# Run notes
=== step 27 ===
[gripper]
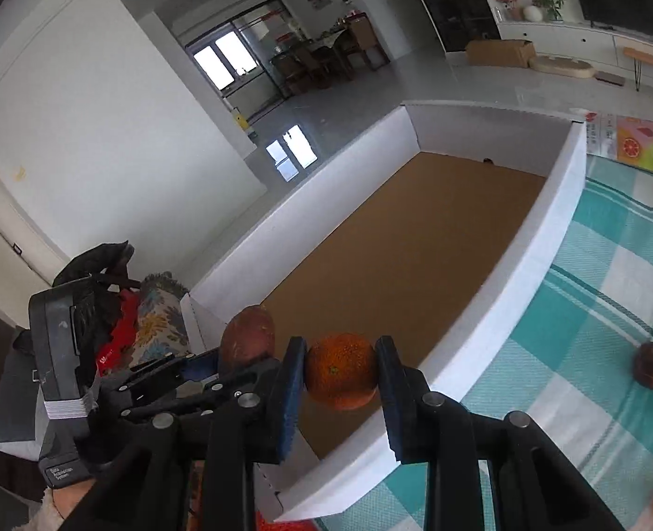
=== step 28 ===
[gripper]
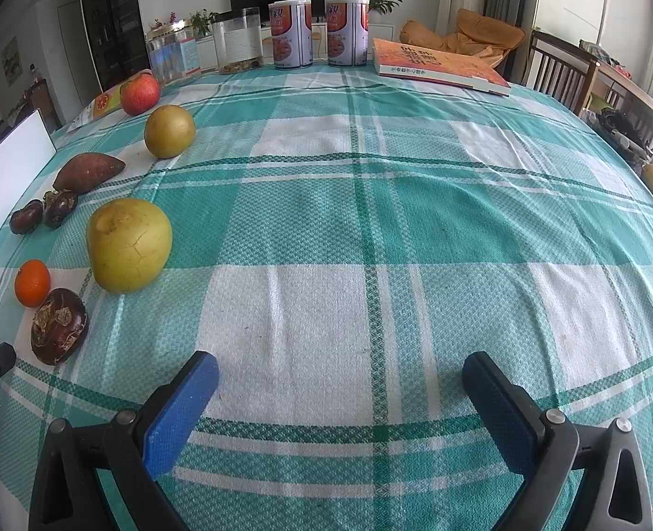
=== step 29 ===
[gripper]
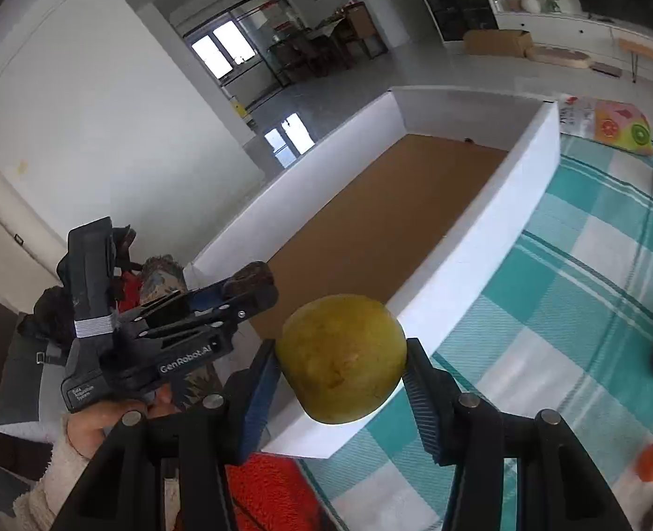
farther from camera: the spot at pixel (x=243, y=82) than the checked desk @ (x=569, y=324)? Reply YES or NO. YES
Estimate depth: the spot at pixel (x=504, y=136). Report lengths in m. Its depth is about 0.325 m.
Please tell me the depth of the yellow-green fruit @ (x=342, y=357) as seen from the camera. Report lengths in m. Close to 0.092 m.
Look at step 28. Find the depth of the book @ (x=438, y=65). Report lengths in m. Close to 0.321 m.
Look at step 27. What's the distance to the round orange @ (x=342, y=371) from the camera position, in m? I'd say 0.106 m.
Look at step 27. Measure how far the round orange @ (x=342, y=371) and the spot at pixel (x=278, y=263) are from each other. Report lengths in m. It's about 0.316 m.
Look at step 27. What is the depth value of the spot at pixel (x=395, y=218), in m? About 0.393 m.
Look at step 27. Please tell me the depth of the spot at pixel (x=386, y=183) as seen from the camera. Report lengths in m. About 0.456 m.
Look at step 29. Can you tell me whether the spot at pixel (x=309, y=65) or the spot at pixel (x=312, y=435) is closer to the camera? Should be the spot at pixel (x=312, y=435).
